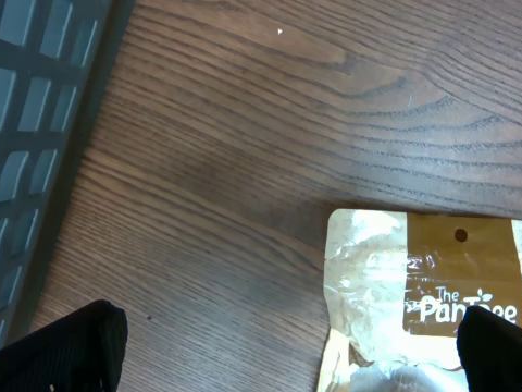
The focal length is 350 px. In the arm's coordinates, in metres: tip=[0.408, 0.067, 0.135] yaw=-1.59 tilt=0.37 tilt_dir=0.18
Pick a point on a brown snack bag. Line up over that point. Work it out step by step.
Brown snack bag: at (418, 266)
Going straight down, the gripper lands at: (301, 227)
Error right in the picture ≈ 0.064 m
Error up in the picture ≈ -0.011 m
Picture right, in the arm's axes = (cos(yaw), sin(yaw)) = (cos(-1.59), sin(-1.59)) = (-0.019, -1.000)
Picture up, in the arm's axes = (-sin(yaw), cos(yaw)) = (1.000, -0.019)
Move = error right × picture right + error up × picture up = 0.064 × (-0.019, -1.000) + (-0.011) × (1.000, -0.019) = (-0.012, -0.064) m
Target = tip + move = (0.408, 0.067) + (-0.012, -0.064) = (0.396, 0.003) m
Distance to move = √((-0.012)² + (-0.064)²) = 0.065 m
Lined up before moving (within 0.02 m)? 0.065 ≥ 0.02, so no
